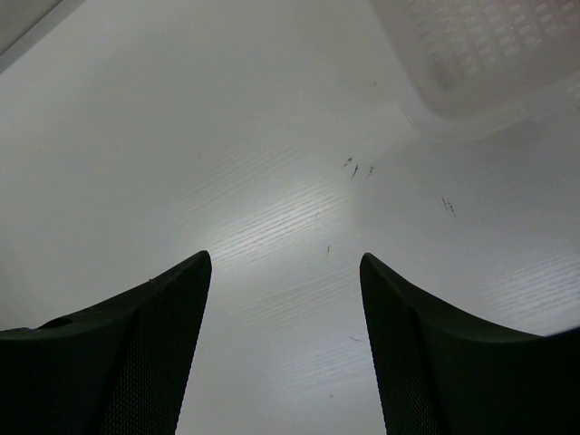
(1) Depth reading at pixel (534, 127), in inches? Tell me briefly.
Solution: Roughly 11.6 inches from the viewpoint.
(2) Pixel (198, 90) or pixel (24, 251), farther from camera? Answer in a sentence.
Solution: Pixel (24, 251) is further away.
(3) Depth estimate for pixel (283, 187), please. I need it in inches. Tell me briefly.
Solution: Maybe 14.0 inches.
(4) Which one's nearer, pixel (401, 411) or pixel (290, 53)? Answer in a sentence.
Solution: It looks like pixel (401, 411) is nearer.
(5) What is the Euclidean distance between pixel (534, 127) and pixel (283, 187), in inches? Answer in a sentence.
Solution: My estimate is 8.9 inches.
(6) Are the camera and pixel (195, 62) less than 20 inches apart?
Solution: Yes
